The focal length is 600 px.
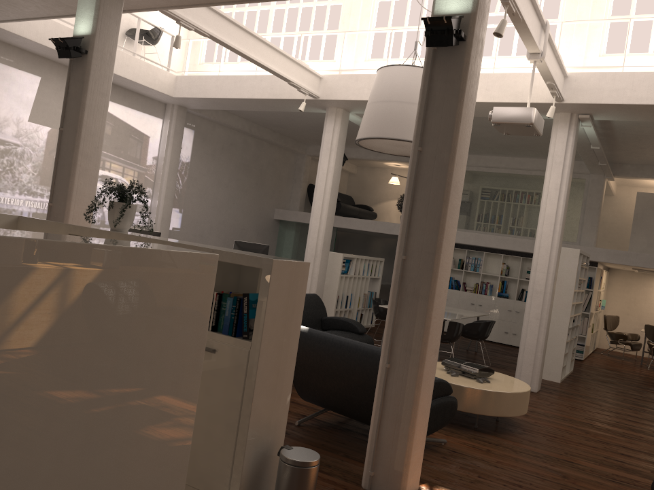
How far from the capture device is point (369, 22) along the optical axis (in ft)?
43.2

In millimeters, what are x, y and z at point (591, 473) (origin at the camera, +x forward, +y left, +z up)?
(6617, -2912, -2519)

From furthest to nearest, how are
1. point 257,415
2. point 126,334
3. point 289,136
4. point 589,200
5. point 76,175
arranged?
1. point 289,136
2. point 589,200
3. point 76,175
4. point 257,415
5. point 126,334

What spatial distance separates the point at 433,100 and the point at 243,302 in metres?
2.38

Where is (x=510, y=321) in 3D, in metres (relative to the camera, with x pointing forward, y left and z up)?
(16.68, -5.08, -2.13)

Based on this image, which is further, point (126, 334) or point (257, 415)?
point (257, 415)

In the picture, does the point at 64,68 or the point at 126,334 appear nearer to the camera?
the point at 126,334

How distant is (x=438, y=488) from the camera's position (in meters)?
5.53

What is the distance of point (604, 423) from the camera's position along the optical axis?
9.06 metres

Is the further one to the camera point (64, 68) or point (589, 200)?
point (589, 200)

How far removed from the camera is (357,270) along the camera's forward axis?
1448 cm

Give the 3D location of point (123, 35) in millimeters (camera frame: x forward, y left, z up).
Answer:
(14015, 4715, 4849)

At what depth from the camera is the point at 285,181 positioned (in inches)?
809

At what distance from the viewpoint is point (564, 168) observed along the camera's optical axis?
10.7 meters

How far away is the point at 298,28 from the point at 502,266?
332 inches

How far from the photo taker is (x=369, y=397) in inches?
237

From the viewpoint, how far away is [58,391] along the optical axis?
2.99 metres

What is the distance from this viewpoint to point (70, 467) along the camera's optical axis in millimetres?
3105

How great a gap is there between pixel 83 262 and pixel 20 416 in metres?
0.77

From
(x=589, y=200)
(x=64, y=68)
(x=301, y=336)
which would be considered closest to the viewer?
(x=301, y=336)

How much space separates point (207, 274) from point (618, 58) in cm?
973

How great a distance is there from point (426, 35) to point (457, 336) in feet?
23.7

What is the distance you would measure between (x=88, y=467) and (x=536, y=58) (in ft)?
24.0
